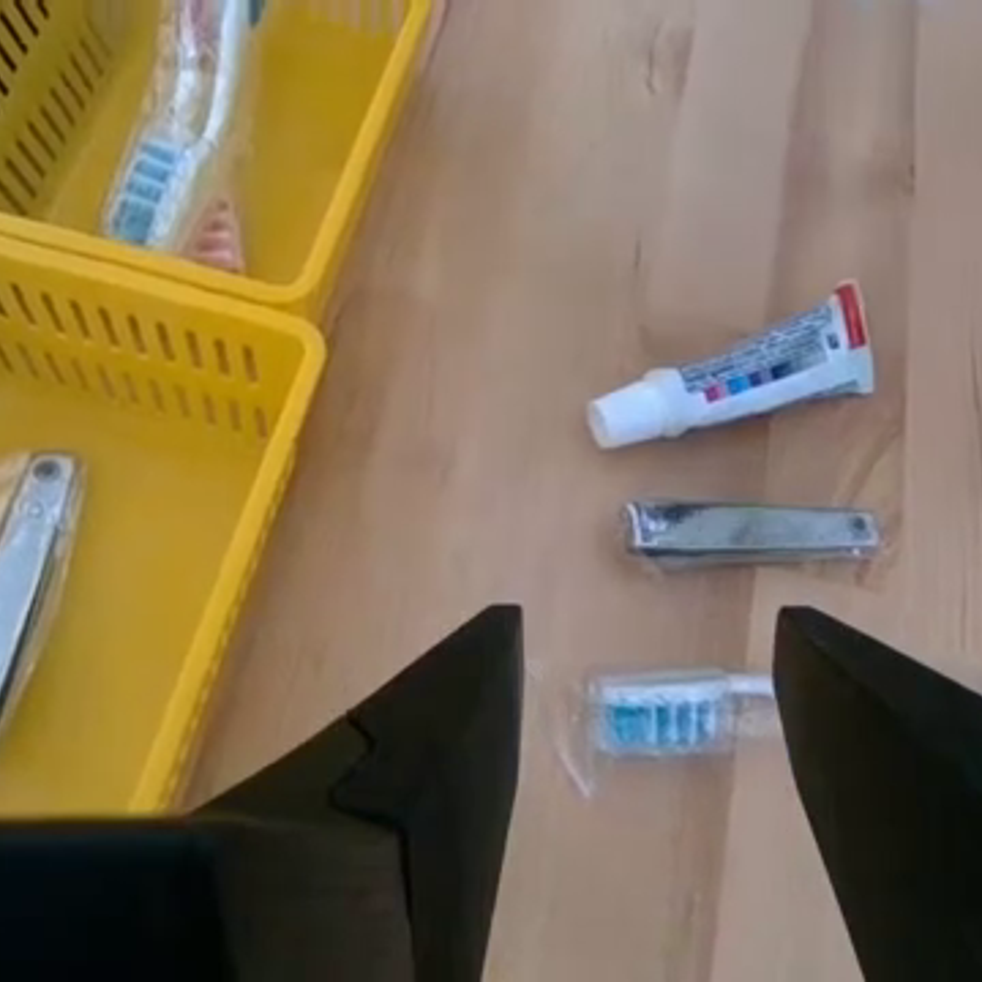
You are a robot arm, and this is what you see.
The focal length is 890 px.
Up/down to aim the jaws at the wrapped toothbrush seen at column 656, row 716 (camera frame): down
